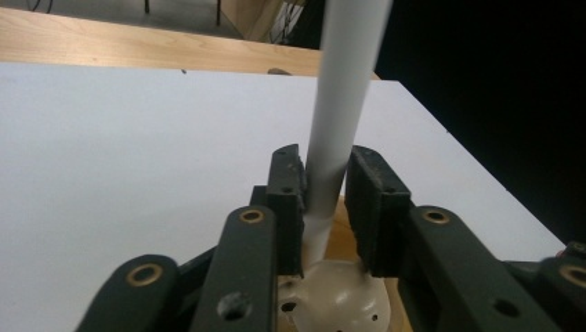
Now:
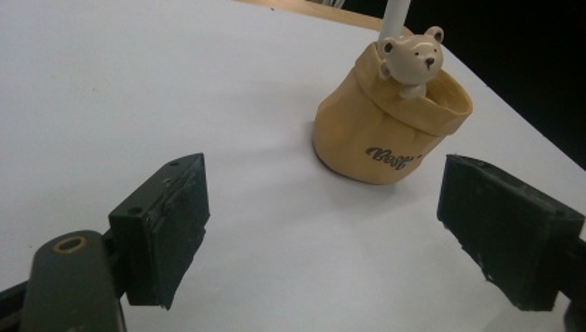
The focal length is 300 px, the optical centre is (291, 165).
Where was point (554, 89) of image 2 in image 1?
[508, 111]
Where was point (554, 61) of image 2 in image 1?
[507, 84]
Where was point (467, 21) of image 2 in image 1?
[424, 39]
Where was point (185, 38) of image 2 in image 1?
[15, 157]
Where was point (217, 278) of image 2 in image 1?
out of view
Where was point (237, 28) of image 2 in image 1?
[120, 115]
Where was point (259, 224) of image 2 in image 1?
out of view
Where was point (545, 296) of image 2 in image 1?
on the gripper
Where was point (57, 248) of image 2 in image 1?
on the gripper
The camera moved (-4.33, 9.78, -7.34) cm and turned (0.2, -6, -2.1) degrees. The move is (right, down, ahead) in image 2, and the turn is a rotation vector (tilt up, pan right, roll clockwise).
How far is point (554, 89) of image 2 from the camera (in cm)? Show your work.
In image 1: (508, 111)
Lens distortion: small
Corrected for the turn = (508, 111) rotated by (-0.2, 6, 2.1) degrees = (562, 117)
Disparity in y = 117 - 89 = 28 px
Pixels from centre = 117 - 165 = -48 px
Depth = (focal length * move down - pixels from centre * move ahead) / disparity = (300 * 9.78 - (-48) * (-7.34)) / 28 = (2934 - 352.32) / 28 = 2581.68 / 28 = 92.2 cm
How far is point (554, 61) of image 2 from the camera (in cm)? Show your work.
In image 1: (507, 84)
Lens distortion: small
Corrected for the turn = (507, 84) rotated by (-0.2, 6, 2.1) degrees = (562, 87)
Disparity in y = 87 - 61 = 26 px
Pixels from centre = 87 - 165 = -78 px
Depth = (focal length * move down - pixels from centre * move ahead) / disparity = (300 * 9.78 - (-78) * (-7.34)) / 26 = (2934 - 572.52) / 26 = 2361.48 / 26 = 90.8 cm
